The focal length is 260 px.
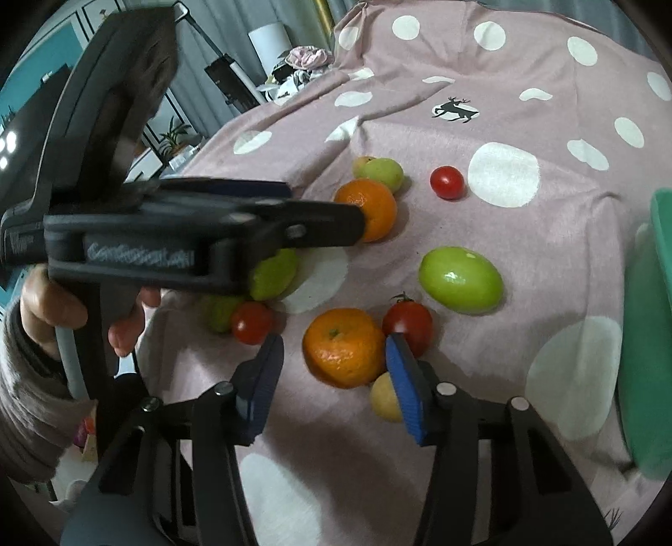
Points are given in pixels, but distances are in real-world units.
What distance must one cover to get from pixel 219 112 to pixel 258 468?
2198 millimetres

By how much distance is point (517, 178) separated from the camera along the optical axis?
175 millimetres

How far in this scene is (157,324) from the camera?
166mm

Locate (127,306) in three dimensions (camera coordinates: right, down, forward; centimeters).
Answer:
(-10.7, 1.6, 9.8)

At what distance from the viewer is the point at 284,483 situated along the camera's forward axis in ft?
0.29

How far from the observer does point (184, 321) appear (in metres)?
0.16

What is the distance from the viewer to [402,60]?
0.42 meters

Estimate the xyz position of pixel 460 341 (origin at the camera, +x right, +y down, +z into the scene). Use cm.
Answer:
(7.0, 3.8, 13.2)

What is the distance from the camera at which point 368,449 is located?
4.32 inches

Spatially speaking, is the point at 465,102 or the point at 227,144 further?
the point at 227,144

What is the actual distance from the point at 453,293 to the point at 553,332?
69mm

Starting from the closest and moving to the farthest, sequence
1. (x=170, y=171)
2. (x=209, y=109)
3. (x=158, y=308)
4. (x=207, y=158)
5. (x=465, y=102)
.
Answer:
1. (x=158, y=308)
2. (x=465, y=102)
3. (x=207, y=158)
4. (x=170, y=171)
5. (x=209, y=109)

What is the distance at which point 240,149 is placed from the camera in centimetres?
37.5

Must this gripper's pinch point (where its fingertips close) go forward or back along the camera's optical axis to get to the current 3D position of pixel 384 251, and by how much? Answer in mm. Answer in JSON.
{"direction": "forward", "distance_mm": 58}

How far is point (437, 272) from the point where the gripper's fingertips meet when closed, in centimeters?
6.6

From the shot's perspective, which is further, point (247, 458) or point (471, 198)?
point (471, 198)

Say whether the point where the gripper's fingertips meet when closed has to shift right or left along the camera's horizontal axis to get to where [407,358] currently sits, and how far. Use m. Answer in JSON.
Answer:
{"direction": "right", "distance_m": 0.026}

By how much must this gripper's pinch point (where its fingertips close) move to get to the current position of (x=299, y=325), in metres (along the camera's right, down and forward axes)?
(-0.027, -0.002, 0.041)

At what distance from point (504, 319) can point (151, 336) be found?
25.7 centimetres

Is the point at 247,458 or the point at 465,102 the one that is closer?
the point at 247,458

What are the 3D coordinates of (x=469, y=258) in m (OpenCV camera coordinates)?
(0.071, -0.009, 0.126)

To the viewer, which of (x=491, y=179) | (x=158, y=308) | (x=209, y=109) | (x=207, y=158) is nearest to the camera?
(x=158, y=308)

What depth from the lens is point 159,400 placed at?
67 millimetres

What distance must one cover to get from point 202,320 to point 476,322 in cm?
18.7

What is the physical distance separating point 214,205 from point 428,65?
0.59m

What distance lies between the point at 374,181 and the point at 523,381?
0.16 meters

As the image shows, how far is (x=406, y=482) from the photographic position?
0.297 feet
